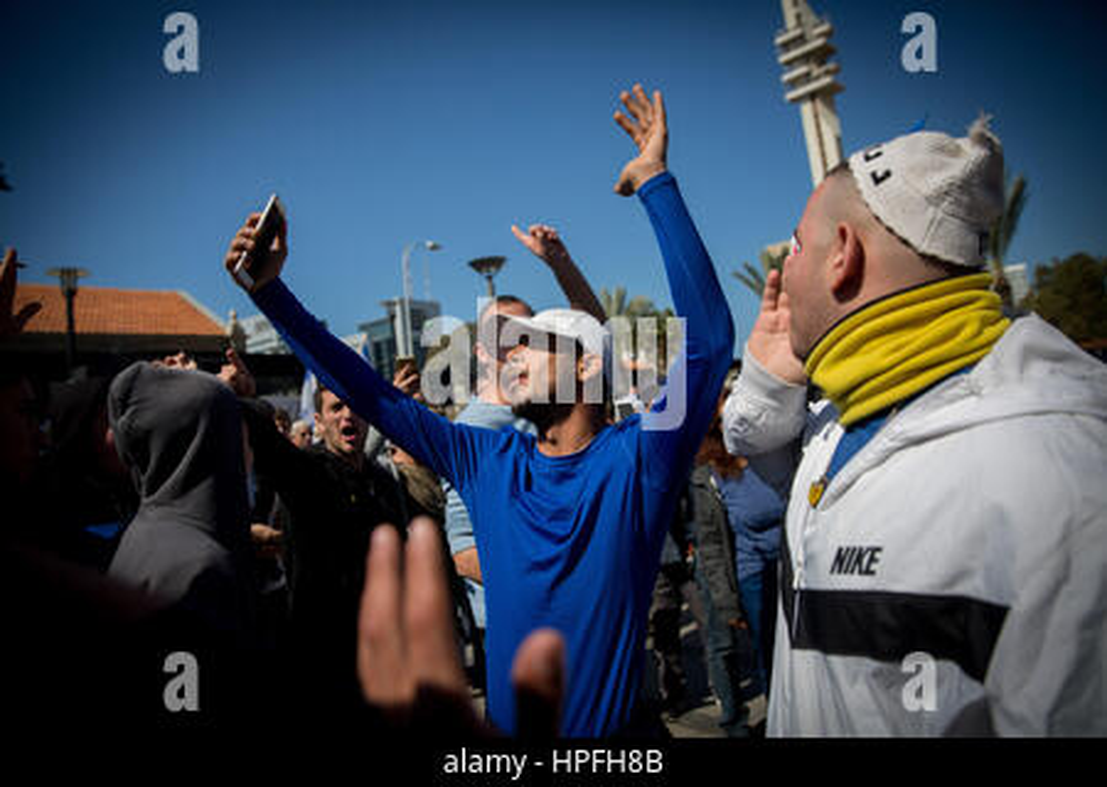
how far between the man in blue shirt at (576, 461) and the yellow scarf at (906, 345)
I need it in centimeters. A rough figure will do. about 54 centimetres
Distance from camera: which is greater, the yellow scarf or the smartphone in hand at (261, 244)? the smartphone in hand
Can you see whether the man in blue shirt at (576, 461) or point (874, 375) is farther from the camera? the man in blue shirt at (576, 461)
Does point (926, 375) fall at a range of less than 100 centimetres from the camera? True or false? true
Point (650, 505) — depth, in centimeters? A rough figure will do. about 113 centimetres
